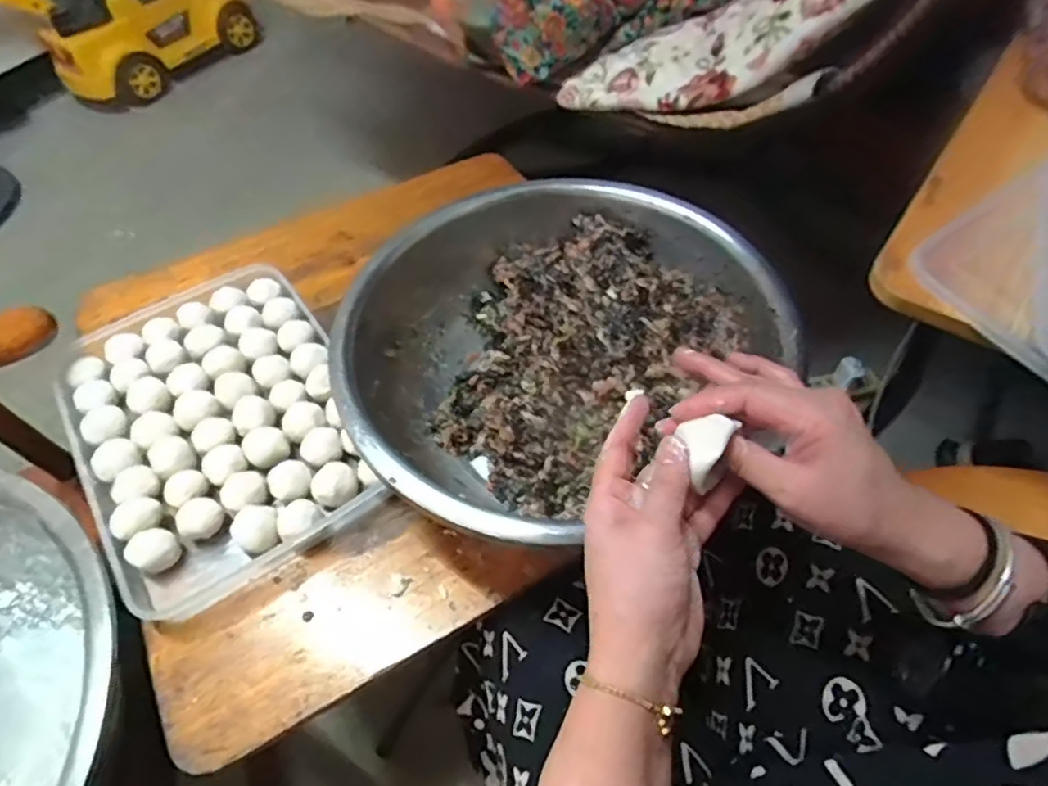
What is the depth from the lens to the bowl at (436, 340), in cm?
59.6
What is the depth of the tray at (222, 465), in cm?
62.8
